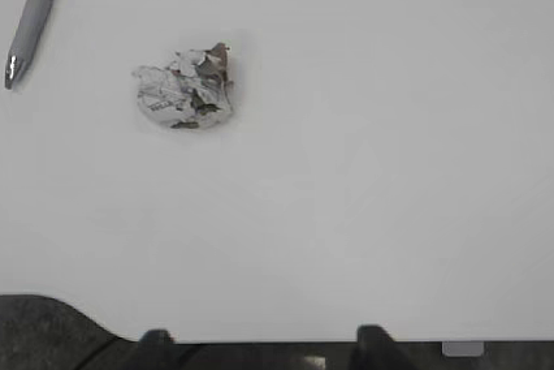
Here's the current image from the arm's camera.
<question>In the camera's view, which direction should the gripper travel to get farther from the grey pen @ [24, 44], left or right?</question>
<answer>right</answer>
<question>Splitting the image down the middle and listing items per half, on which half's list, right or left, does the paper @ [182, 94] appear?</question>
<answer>left</answer>
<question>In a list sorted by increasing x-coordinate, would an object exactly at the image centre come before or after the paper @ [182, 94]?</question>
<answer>after</answer>
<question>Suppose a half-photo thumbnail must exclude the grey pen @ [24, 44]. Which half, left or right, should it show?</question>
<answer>right</answer>
